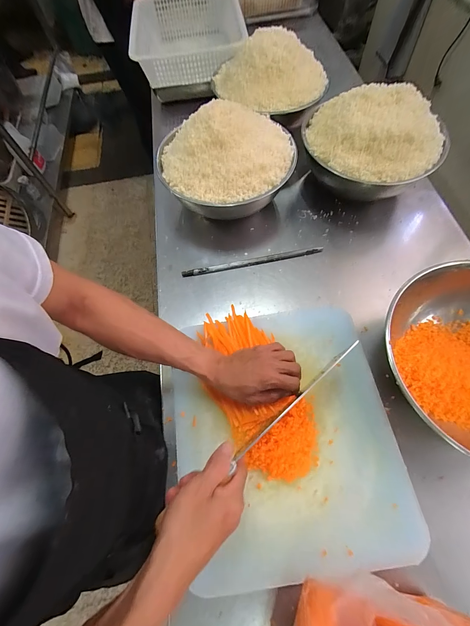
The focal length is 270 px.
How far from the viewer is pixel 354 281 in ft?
1.904

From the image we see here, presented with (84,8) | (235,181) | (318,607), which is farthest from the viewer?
(84,8)

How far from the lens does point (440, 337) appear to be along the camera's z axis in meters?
0.493

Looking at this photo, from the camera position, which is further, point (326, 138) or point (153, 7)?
point (153, 7)

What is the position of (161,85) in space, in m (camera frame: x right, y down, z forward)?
(-0.245, -0.759, 0.890)

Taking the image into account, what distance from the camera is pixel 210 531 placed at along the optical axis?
252 mm

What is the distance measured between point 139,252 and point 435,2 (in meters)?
1.946

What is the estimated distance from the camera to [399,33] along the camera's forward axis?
1.299m

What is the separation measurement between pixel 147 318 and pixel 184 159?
360 mm

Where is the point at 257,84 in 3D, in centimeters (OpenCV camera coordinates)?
(5.6, -57.0, 66.6)

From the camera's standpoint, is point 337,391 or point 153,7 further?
point 153,7

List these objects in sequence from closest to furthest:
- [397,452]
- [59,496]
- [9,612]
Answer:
[9,612]
[59,496]
[397,452]

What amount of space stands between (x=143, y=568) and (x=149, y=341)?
0.246 m

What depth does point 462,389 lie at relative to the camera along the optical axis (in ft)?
1.450

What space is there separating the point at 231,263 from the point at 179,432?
361 mm

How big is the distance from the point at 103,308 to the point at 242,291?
30.1 centimetres

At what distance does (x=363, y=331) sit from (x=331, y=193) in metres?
0.358

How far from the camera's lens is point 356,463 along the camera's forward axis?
1.354ft

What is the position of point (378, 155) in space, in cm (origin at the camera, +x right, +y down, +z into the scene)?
(28.9, -31.7, 53.6)

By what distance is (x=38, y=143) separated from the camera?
2116mm

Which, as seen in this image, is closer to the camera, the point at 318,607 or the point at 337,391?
the point at 318,607

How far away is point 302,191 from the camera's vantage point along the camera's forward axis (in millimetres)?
742

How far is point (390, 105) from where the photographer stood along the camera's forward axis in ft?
1.777
